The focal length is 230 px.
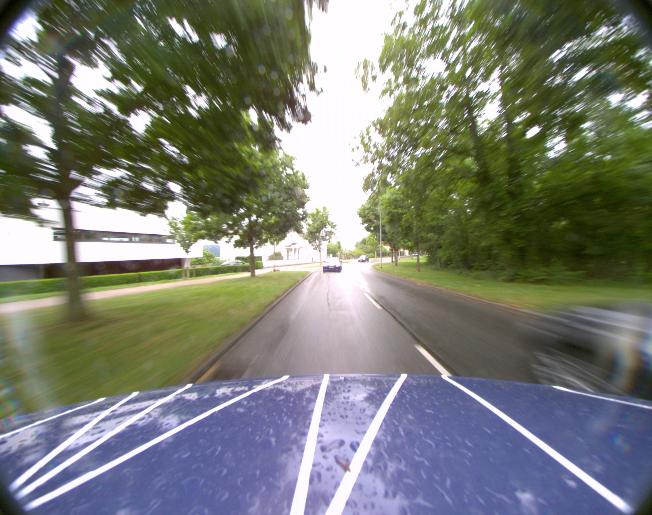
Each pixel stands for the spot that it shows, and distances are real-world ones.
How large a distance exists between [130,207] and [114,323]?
11.0 ft

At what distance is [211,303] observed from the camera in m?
7.34

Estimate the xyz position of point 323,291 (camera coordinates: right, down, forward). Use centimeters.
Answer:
(-20, 149, 1075)

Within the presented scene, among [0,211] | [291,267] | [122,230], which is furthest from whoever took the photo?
[291,267]

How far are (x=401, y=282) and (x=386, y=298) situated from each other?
18.2 feet

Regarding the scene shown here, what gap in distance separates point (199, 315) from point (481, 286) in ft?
37.2

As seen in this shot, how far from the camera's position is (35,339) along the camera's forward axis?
3.87m

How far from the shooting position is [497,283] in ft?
36.7

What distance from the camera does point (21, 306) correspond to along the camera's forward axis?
8160mm

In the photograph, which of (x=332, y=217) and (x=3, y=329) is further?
(x=332, y=217)

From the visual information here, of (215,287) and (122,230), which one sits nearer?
(215,287)

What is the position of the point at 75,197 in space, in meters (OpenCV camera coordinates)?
(-4.71, -1.17, 4.28)

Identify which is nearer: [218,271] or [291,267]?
[218,271]

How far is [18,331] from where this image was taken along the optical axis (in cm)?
451

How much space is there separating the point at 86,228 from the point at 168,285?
13.7m

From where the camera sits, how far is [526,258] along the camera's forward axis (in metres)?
10.6

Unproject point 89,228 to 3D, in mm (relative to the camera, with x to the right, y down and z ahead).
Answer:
(-21360, -2867, 20605)

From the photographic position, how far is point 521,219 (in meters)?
10.7

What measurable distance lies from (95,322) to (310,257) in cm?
4113

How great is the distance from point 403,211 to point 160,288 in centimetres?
1771

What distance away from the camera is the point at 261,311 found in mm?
6525

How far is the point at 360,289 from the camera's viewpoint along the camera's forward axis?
11638 mm

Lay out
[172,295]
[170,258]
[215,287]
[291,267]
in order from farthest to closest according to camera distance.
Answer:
[291,267] > [170,258] > [215,287] > [172,295]
